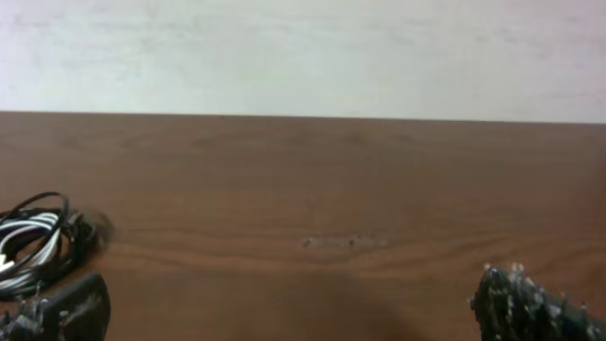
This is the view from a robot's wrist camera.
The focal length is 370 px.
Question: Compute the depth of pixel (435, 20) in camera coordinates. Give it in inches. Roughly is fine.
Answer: 22 inches.

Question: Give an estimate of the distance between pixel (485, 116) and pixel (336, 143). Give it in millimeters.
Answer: 277 millimeters.

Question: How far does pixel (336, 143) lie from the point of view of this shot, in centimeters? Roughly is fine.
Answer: 54 centimeters.

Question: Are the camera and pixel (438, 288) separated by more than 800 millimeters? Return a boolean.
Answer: False

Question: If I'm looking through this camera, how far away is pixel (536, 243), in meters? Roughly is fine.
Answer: 0.37 meters.

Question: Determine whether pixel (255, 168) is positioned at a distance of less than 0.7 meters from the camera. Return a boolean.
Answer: True

